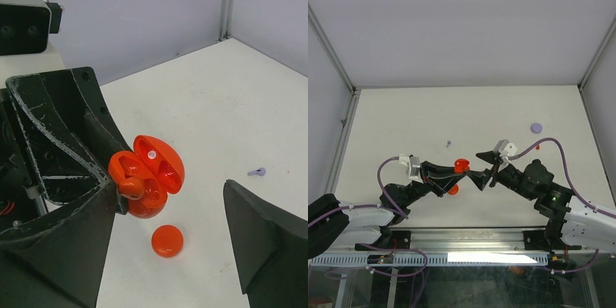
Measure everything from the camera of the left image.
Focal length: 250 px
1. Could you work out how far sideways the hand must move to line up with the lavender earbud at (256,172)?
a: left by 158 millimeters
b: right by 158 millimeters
b
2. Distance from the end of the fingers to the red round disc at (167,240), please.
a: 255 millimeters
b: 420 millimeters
a
